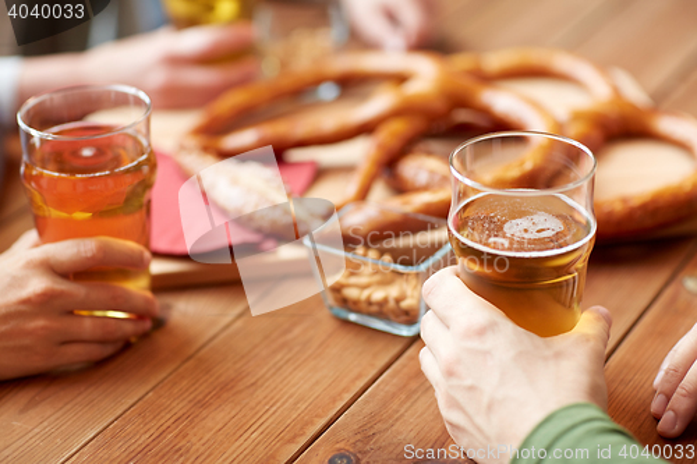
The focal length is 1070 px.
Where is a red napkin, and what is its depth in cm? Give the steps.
Pixel: (170, 205)
Endpoints: (151, 216), (314, 177)
Apparent span = sqrt((314 - 151)^2 + (216 - 177)^2) = 168 px
Real span: about 13.9 cm
Depth = focal length * real span / apparent span = 1070 * 13.9 / 168 = 88.5 cm
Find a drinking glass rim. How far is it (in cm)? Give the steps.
Pixel: (517, 190)
Endpoints: (449, 163), (597, 166)
Apparent span = sqrt((597 - 449)^2 + (166 - 163)^2) = 148 px
Real span: about 8.2 cm
Depth = focal length * real span / apparent span = 1070 * 8.2 / 148 = 59.3 cm
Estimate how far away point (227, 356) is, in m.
0.74
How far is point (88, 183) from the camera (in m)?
0.71
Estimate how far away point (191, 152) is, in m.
0.91
